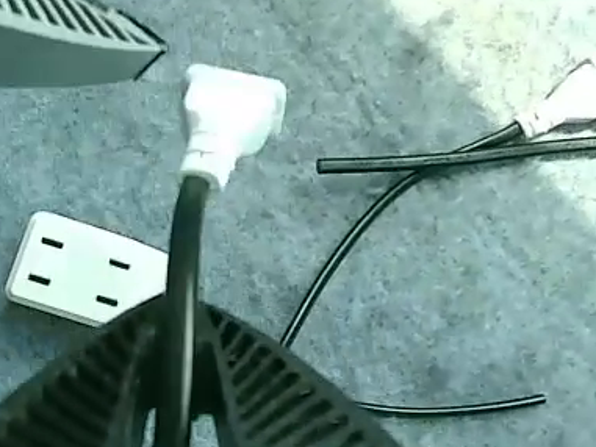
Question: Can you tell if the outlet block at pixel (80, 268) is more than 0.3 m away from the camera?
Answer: no

